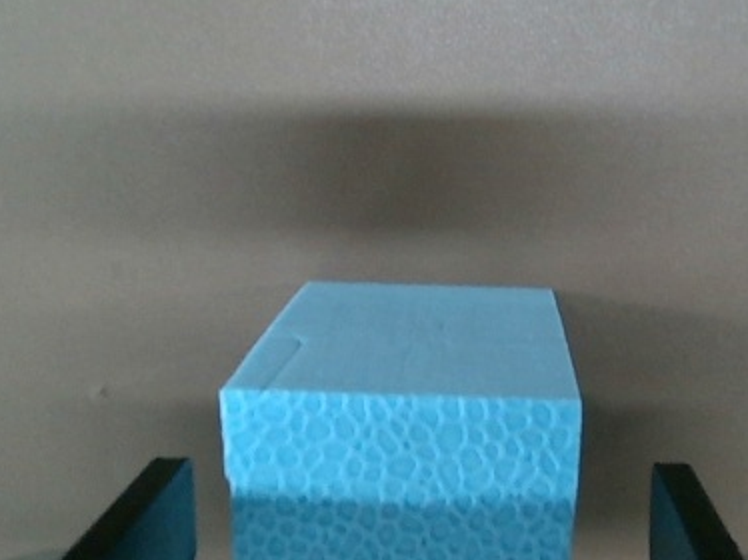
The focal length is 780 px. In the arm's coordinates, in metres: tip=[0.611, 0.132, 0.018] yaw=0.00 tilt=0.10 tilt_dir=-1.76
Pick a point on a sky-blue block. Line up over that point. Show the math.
Sky-blue block: at (403, 417)
Spot straight below the gripper: (425, 477)
Offset right in the picture ≈ -0.001 m
Offset up in the picture ≈ 0.027 m
Picture right, in the arm's axes = (cos(yaw), sin(yaw)) = (cos(0.00), sin(0.00)) = (1.000, 0.000)
Picture up, in the arm's axes = (-sin(yaw), cos(yaw)) = (0.000, 1.000)
Move = offset right · picture right + offset up · picture up = -0.001 · (1.000, 0.000) + 0.027 · (0.000, 1.000) = (-0.001, 0.027) m
Goal = tip + move = (0.611, 0.132) + (-0.001, 0.027) = (0.610, 0.159) m
Distance to move = √((-0.001)² + 0.027²) = 0.027 m
Lined up already (within 0.02 m)? 0.027 ≥ 0.02, so no
